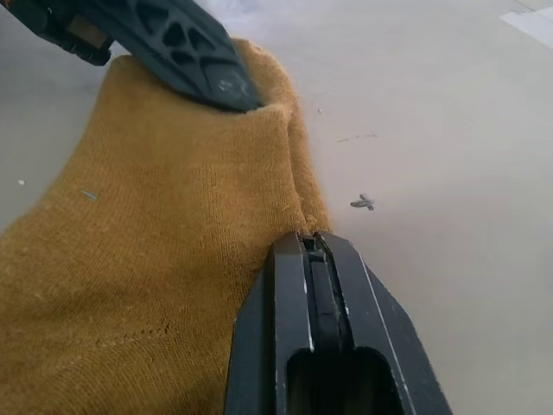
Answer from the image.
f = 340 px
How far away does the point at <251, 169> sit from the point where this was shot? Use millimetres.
about 108 millimetres
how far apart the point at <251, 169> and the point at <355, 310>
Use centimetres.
about 5.9 centimetres
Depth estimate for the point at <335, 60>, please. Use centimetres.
about 18.4 centimetres
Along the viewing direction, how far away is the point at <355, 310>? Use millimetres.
about 63 millimetres
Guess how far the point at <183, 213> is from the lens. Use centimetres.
about 10.0 centimetres
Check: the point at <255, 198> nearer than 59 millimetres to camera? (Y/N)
N
